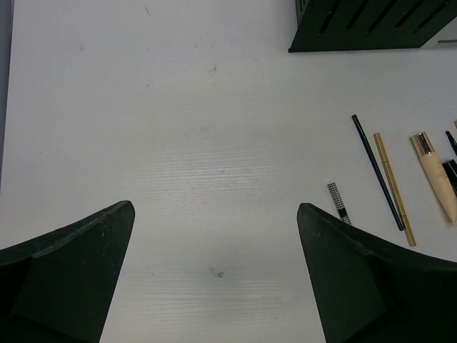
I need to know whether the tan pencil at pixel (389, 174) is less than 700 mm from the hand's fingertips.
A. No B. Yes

B

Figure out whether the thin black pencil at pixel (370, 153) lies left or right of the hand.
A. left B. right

B

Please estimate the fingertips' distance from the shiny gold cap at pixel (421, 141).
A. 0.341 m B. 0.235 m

A

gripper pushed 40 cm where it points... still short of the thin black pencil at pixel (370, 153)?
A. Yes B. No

B

